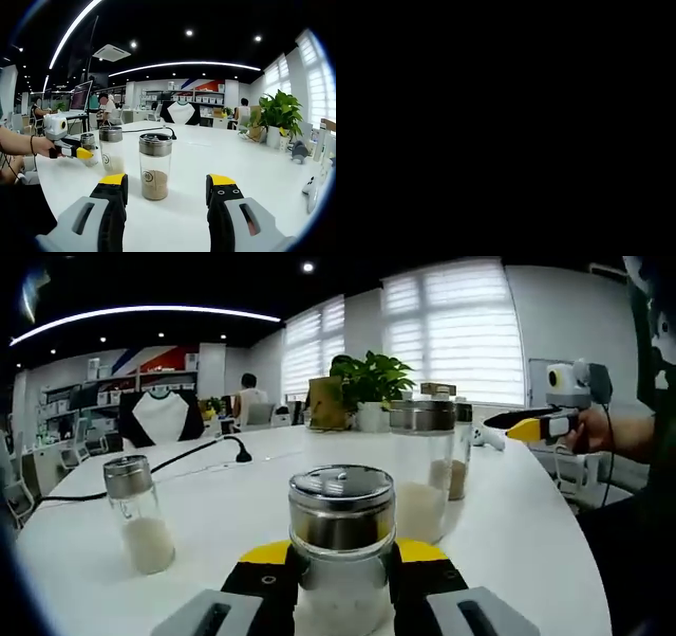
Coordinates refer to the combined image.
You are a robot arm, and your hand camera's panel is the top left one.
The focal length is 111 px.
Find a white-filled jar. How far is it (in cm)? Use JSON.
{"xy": [112, 148], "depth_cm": 20.3}
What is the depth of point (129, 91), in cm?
546.3
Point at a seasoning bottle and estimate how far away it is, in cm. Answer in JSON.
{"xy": [88, 148], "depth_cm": 24.6}
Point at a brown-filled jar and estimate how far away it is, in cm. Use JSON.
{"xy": [155, 165], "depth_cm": 16.1}
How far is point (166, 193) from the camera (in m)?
0.184
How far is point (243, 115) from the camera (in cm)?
205.1
